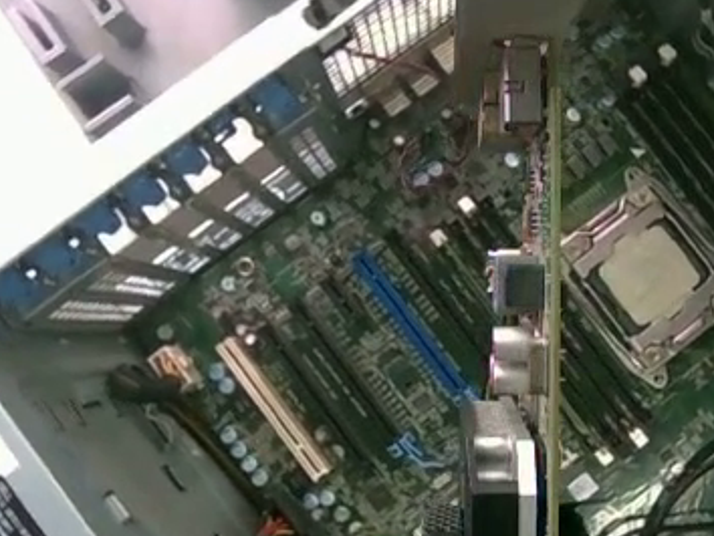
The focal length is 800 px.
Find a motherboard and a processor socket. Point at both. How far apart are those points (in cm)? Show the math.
Motherboard: pixel (333, 345), depth: about 41.6 cm
Processor socket: pixel (652, 281), depth: about 41.8 cm
Gap across the image: about 17.0 cm
Depth gap = 41.8 - 41.6 = 0.2 cm
Distance = sqrt(gap across the image^2 + depth gap^2) = sqrt(17.0^2 + 0.2^2) = 17.0 cm
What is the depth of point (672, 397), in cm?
42.1
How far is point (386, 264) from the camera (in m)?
0.42
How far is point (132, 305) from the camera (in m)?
0.39
